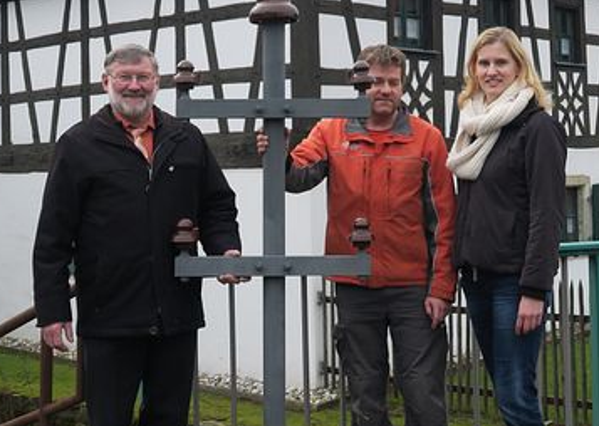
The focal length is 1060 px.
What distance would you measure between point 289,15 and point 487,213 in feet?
3.04

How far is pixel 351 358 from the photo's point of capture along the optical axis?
12.5 ft

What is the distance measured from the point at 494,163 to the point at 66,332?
1497 mm

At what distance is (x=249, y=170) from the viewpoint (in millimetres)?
11561

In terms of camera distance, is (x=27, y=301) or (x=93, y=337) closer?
(x=93, y=337)

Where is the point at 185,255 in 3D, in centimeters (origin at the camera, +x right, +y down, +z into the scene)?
(-36, 13, 341)

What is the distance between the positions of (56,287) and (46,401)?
77 cm

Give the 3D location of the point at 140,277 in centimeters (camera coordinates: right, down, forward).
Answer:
(-51, 21, 350)

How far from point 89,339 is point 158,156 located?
0.64m

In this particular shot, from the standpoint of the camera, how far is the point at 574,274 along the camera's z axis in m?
4.71

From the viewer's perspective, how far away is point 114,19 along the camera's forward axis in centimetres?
1321

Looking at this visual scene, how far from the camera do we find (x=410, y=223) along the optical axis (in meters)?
3.67

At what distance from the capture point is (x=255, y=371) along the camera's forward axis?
37.4 feet

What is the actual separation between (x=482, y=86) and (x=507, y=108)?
17 centimetres

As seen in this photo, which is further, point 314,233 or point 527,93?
point 314,233

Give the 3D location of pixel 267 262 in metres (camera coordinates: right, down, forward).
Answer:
(-0.10, 0.15, 3.37)

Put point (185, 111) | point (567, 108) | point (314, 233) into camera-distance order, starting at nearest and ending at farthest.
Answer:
point (185, 111) < point (314, 233) < point (567, 108)

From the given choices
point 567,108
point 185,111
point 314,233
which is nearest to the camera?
point 185,111

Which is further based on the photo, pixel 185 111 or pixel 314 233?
pixel 314 233

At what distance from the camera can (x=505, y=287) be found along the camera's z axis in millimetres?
3491

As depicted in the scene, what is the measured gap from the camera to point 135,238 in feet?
11.5

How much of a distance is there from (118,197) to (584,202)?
12116 millimetres

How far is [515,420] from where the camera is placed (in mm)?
3493
